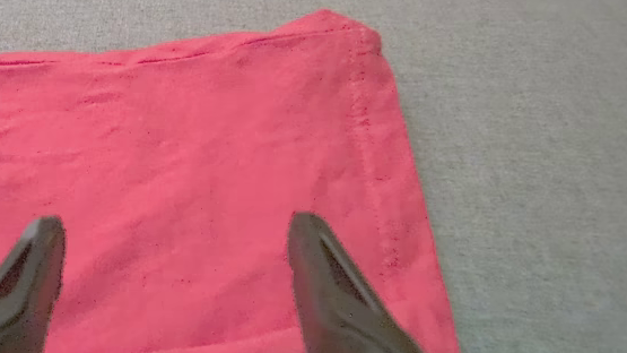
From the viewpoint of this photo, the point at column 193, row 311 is 16.3cm away.
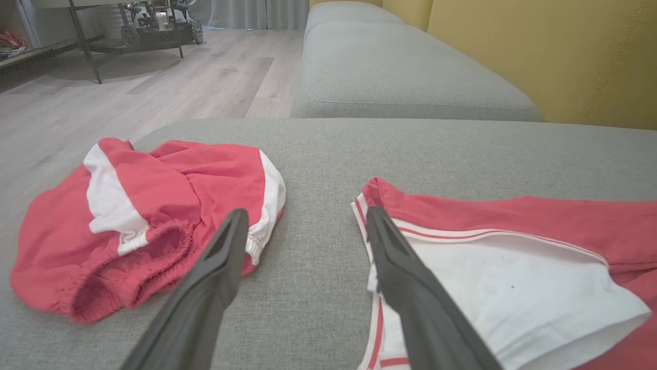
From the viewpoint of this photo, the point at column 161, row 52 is 218.2cm away.
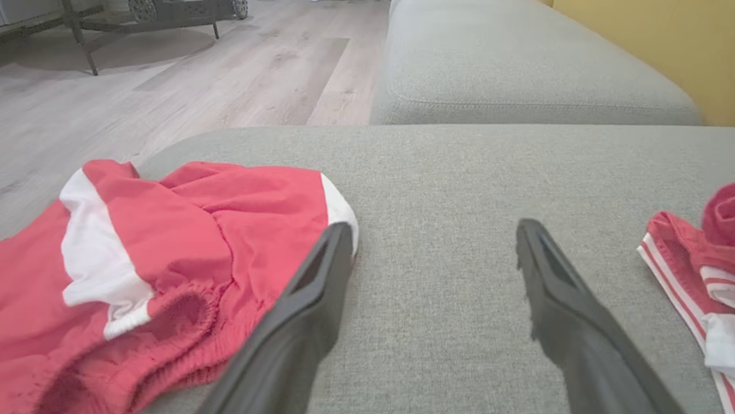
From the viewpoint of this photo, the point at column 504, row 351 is 22.2cm away.
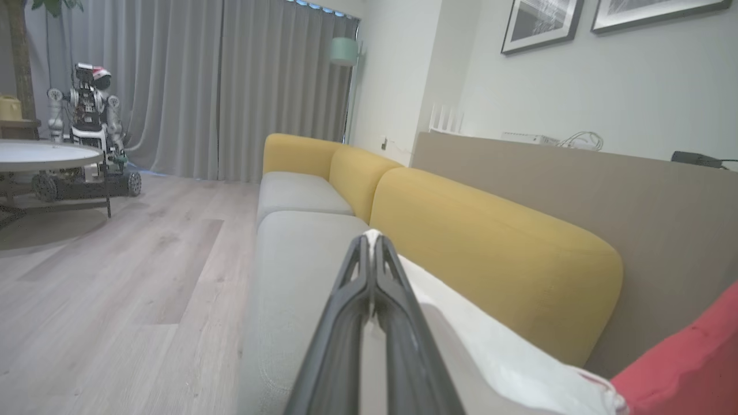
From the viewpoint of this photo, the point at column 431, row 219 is 102.7cm away.
